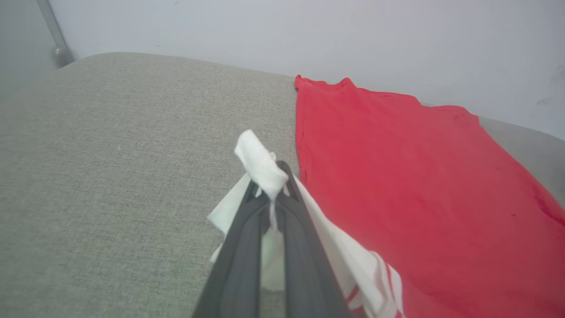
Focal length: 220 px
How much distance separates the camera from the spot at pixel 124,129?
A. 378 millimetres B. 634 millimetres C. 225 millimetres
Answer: C. 225 millimetres
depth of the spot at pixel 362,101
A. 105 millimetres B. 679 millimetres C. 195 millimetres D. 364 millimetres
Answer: D. 364 millimetres
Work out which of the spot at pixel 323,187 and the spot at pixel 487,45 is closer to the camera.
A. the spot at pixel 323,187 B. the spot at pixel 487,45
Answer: A. the spot at pixel 323,187
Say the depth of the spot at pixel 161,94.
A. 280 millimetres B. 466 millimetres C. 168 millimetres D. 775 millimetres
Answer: A. 280 millimetres
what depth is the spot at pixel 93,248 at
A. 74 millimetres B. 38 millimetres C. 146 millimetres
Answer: C. 146 millimetres
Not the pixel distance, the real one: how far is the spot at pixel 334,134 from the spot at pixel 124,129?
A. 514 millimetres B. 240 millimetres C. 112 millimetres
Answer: B. 240 millimetres
